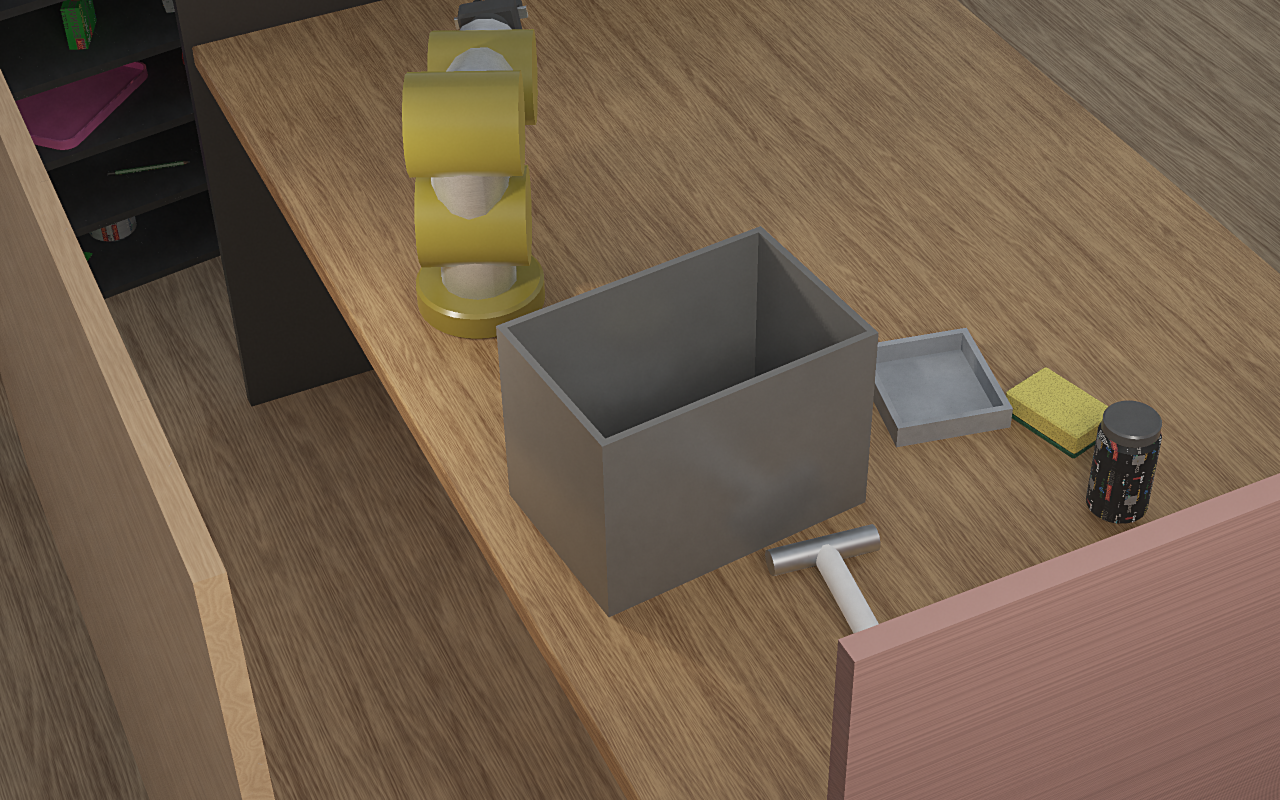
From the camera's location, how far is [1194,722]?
143.3 centimetres

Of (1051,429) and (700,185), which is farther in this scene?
(700,185)

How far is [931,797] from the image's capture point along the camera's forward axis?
4.393 ft

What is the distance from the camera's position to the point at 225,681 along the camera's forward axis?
1232 millimetres

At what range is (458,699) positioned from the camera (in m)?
2.71

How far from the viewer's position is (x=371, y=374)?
10.569 feet

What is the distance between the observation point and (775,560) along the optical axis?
197.4 centimetres

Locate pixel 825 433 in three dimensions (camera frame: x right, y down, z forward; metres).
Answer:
(0.178, 0.032, 1.969)

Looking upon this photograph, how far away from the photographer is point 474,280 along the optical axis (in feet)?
7.39

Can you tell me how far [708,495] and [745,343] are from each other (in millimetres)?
256

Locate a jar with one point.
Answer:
[1124,462]

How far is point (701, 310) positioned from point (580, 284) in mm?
310

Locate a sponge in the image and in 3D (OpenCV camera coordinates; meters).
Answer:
(1057,411), at (0.432, 0.012, 2.121)

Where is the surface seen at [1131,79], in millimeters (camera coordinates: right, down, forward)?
(918, -599, 3832)

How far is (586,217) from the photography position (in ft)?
8.02

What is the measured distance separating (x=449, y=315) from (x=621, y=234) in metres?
0.27

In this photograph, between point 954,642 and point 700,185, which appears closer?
point 954,642

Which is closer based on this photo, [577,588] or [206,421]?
[577,588]

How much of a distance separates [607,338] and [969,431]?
1.330 feet
